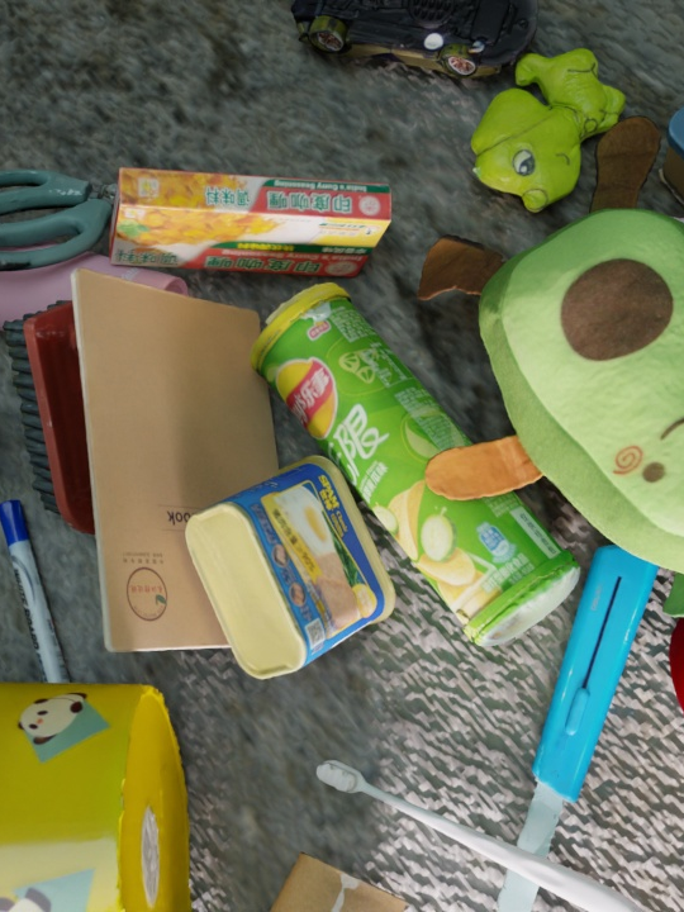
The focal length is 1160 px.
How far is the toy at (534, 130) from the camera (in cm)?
70.4
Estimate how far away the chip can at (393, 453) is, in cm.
65.5
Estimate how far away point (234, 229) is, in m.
0.671
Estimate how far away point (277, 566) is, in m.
0.608
